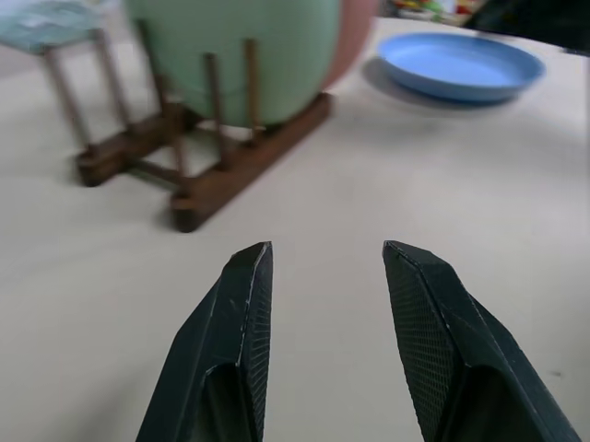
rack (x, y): 222,176
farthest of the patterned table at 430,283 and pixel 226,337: not visible
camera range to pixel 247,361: 64 mm
